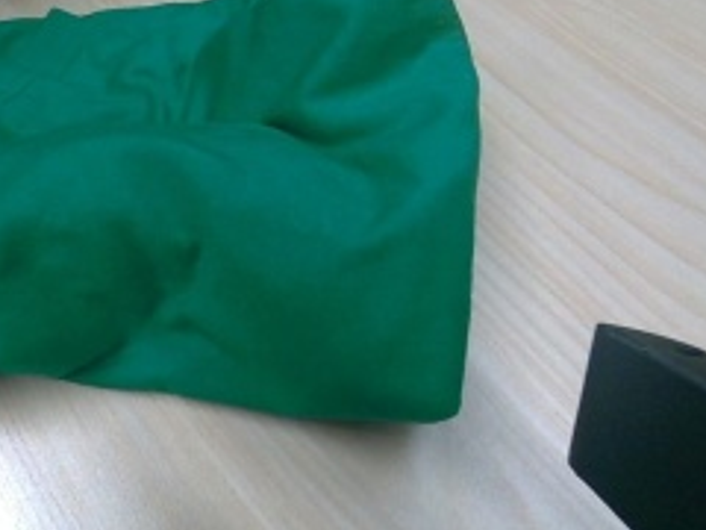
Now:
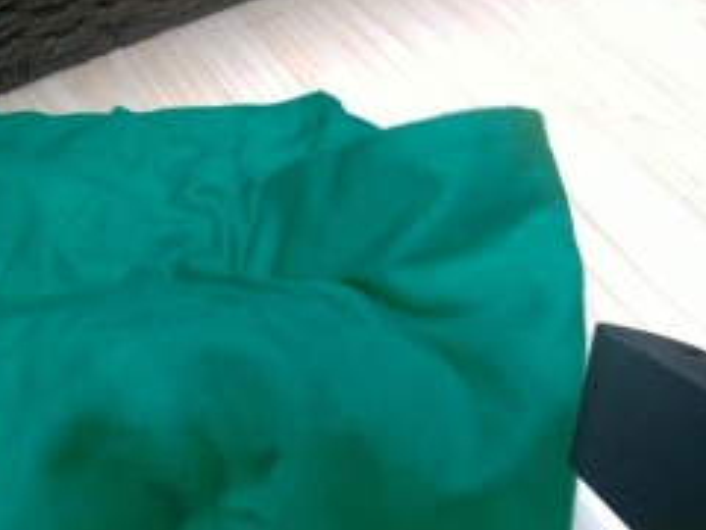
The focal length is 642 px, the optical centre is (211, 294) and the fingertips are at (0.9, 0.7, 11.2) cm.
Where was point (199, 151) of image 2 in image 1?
[133, 43]
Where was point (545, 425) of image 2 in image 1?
[440, 190]
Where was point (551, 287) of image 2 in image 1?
[449, 95]
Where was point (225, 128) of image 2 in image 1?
[157, 23]
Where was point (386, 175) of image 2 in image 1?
[295, 15]
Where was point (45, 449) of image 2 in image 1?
out of view
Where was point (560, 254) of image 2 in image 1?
[457, 71]
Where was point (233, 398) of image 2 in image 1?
[156, 204]
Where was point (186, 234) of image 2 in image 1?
[122, 108]
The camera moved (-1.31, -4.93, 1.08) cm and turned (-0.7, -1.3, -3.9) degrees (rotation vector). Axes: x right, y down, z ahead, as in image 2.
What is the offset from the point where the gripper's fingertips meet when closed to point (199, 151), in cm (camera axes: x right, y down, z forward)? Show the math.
In image 1: (133, 43)
Lens distortion: small
Without the rotation = (133, 43) rotated by (0.7, 1.3, 3.9) degrees = (165, 30)
Disparity in y = 30 - 151 = -121 px
Pixels from centre = 30 - 294 = -264 px
Depth = (focal length × move down - pixels from centre × move ahead) / disparity = (642 × (-4.93) - (-264) × 1.08) / (-121) = (-3165.06 - (-285.12)) / (-121) = -2879.94 / (-121) = 23.8 cm
Right of the camera = (x - centre x) × depth / focal length = (199 - 211) × 23.8 / 642 = -0.4 cm
Down from the camera = (y - centre y) × depth / focal length = (151 - 294) × 23.8 / 642 = -5.3 cm
From the fingertips = (right, down, depth) - fingertips = (-0.4, -5.3, 23.8) - (0.9, 0.7, 11.2) = (-1.3, -6.0, 12.6) cm
If I closed now, would that point be between the fingertips? no
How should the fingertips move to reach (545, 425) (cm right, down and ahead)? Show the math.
In image 1: (440, 190)
Lens distortion: small
Without the rotation = (440, 190) rotated by (0.7, 1.3, 3.9) degrees = (464, 198)
Disparity in y = 198 - 425 = -227 px
Pixels from centre = 198 - 294 = -96 px
Depth = (focal length × move down - pixels from centre × move ahead) / disparity = (642 × (-4.93) - (-96) × 1.08) / (-227) = (-3165.06 - (-103.68)) / (-227) = -3061.38 / (-227) = 13.5 cm
Right of the camera = (x - centre x) × depth / focal length = (545 - 211) × 13.5 / 642 = 7.0 cm
Down from the camera = (y - centre y) × depth / focal length = (425 - 294) × 13.5 / 642 = 2.8 cm
From the fingertips = (right, down, depth) - fingertips = (7.0, 2.8, 13.5) - (0.9, 0.7, 11.2) = (6.1, 2.1, 2.3) cm
If I closed now, would that point be between the fingertips? no
